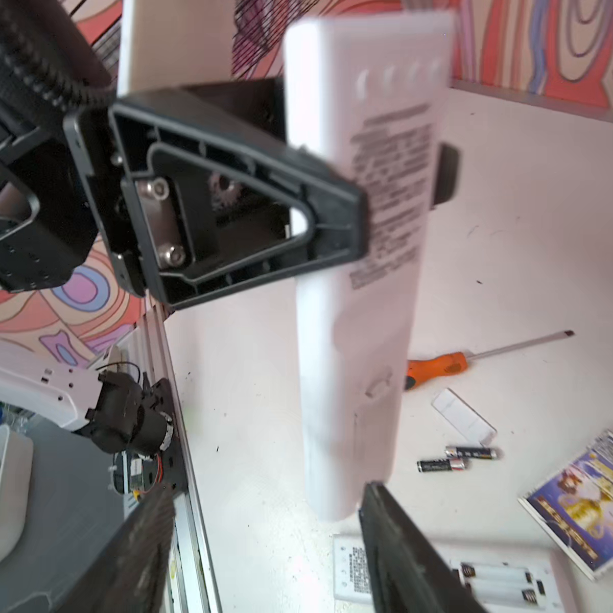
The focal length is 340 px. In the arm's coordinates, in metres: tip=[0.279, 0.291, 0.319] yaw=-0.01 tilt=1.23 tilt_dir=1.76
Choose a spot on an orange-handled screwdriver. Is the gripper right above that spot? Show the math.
Orange-handled screwdriver: pixel (447, 364)
Spot straight below the gripper: (432, 580)
Gap right in the picture ≈ 0.069 m
Gap up in the picture ≈ 0.170 m
Picture right, in the arm's axes = (cos(yaw), sin(yaw)) = (cos(-0.01), sin(-0.01)) = (1.000, -0.010)
Picture up, in the arm's axes = (-sin(yaw), cos(yaw)) = (0.010, 1.000)
Move = gap right * picture right + gap up * picture up = 0.069 * (1.000, -0.010) + 0.170 * (0.010, 1.000) = (0.071, 0.169) m
Goal = tip + move = (0.279, 0.291) + (0.071, 0.169) = (0.350, 0.460) m
Distance to move = sqrt(0.071^2 + 0.169^2) = 0.183 m
Lined up (within 0.02 m)? 0.183 >= 0.02, so no
